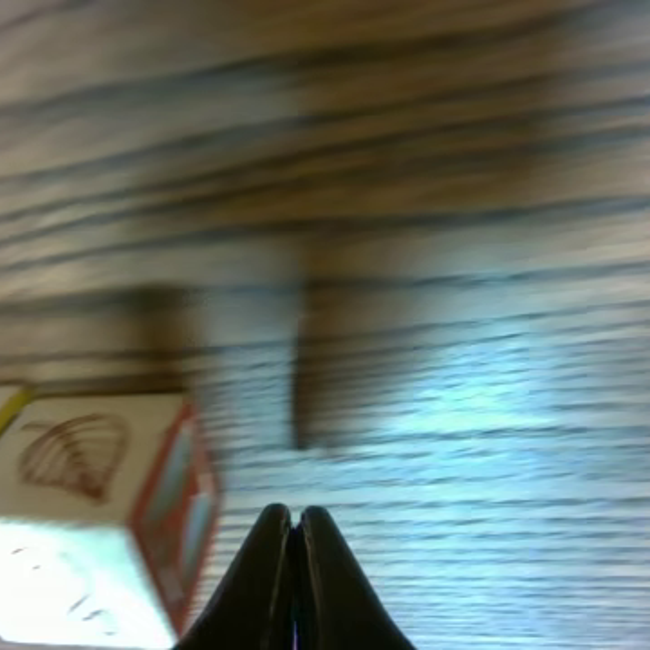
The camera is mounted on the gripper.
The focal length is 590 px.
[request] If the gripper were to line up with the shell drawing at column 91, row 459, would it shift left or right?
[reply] left
